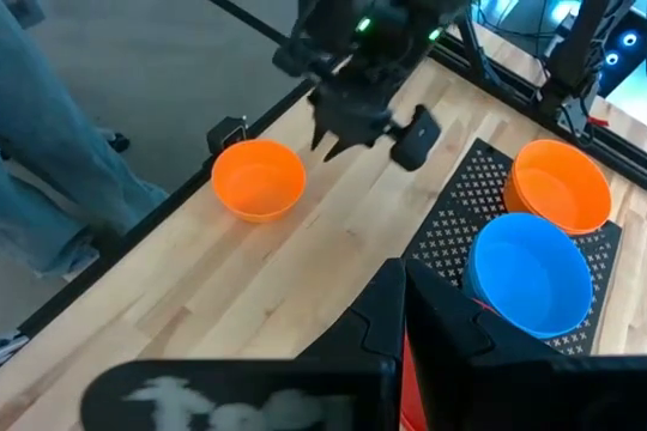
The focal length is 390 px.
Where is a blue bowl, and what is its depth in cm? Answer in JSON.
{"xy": [527, 273], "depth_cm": 39.8}
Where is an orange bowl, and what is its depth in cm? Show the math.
Pixel: (259, 169)
Endpoints: (229, 148), (289, 209)
Apparent span = √((289 − 229)² + (209 − 148)²) = 86 px
Physical span ≈ 11.3 cm
Depth = focal length × physical span ÷ apparent span = 390 × 11.3 ÷ 86 = 51.2 cm
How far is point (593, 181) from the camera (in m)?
0.452
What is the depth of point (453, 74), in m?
0.773
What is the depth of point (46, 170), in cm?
86.8
